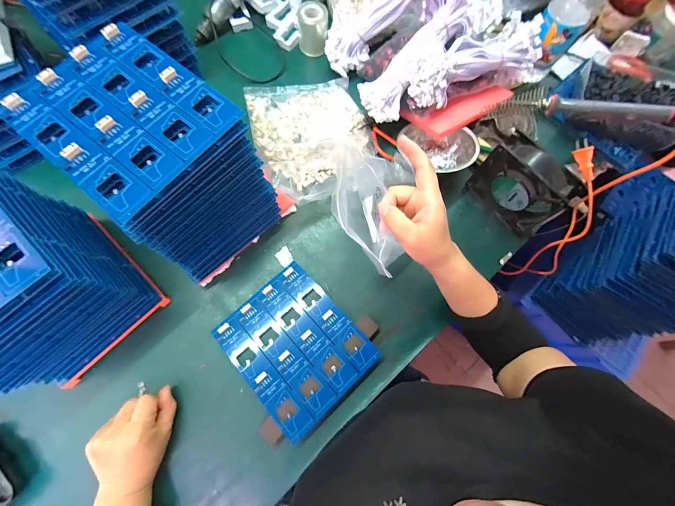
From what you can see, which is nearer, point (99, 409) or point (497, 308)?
point (497, 308)

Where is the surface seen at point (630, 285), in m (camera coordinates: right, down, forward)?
(0.536, 0.060, 0.532)

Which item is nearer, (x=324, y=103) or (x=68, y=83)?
(x=68, y=83)

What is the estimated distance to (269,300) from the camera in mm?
438

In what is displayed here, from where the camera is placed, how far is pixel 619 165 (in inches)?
20.43

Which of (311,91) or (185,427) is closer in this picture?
(185,427)

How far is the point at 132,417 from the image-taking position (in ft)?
1.132

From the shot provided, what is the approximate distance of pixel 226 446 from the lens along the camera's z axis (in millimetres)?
387

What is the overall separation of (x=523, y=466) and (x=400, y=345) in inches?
9.29

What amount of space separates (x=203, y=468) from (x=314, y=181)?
44.1 cm

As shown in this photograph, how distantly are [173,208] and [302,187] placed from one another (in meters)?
0.223

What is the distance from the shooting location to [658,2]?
0.600 metres

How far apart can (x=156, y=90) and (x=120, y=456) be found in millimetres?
403

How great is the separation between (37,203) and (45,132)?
0.111 metres

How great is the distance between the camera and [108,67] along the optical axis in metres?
0.313

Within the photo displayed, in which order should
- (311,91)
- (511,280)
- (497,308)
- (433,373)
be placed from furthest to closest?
(433,373) → (511,280) → (311,91) → (497,308)

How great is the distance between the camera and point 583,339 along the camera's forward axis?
0.724 m

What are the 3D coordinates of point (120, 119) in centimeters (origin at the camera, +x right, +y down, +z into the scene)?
(-21.9, -13.4, 29.3)

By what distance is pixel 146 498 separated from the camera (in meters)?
0.345

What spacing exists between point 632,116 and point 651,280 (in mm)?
297

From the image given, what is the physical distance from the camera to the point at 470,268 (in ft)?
1.210

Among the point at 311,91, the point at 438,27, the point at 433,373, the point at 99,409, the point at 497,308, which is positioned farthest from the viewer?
the point at 433,373

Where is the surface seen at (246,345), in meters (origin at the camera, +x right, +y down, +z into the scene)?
(-0.131, 0.134, 0.421)
